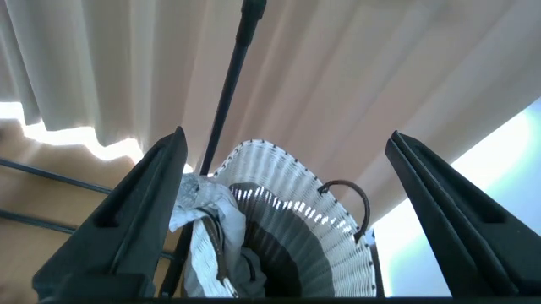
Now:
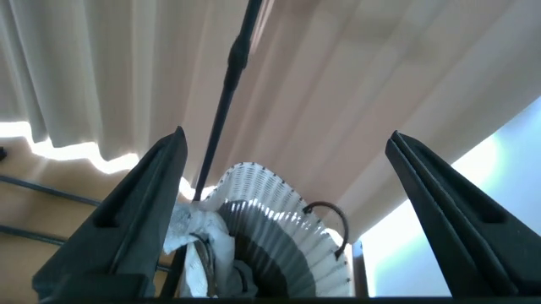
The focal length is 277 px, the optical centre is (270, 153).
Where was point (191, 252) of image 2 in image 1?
[198, 231]
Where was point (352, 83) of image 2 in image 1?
[368, 55]
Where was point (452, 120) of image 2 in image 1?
[477, 94]
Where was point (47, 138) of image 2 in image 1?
[40, 121]
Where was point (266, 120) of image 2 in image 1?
[275, 99]
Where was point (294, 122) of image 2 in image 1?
[304, 100]
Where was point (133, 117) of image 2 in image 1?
[133, 97]
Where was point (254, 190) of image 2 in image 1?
[263, 171]
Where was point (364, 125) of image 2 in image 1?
[380, 103]
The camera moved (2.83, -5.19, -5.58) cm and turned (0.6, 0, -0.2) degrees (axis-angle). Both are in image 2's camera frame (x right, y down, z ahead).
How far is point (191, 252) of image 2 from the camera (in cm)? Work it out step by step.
Match in image 1: (198, 231)
Lens distortion: small
With the camera's turn undone = (198, 231) rotated by (-0.6, 0, 0.2) degrees = (198, 234)
Parallax in y = 234 - 252 = -18 px
Pixels from centre = 234 - 153 = 81 px
Depth = (focal length * move down - pixels from centre * move ahead) / parallax = (277 * (-5.19) - 81 * (-5.58)) / (-18) = (-1437.63 - (-451.98)) / (-18) = -985.65 / (-18) = 54.8 cm
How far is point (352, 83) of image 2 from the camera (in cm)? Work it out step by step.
Match in image 1: (368, 55)
Lens distortion: small
With the camera's turn undone = (368, 55) rotated by (-0.6, 0, 0.2) degrees = (368, 59)
Parallax in y = 59 - 83 = -24 px
Pixels from centre = 59 - 153 = -94 px
Depth = (focal length * move down - pixels from centre * move ahead) / parallax = (277 * (-5.19) - (-94) * (-5.58)) / (-24) = (-1437.63 - 524.52) / (-24) = -1962.15 / (-24) = 81.8 cm
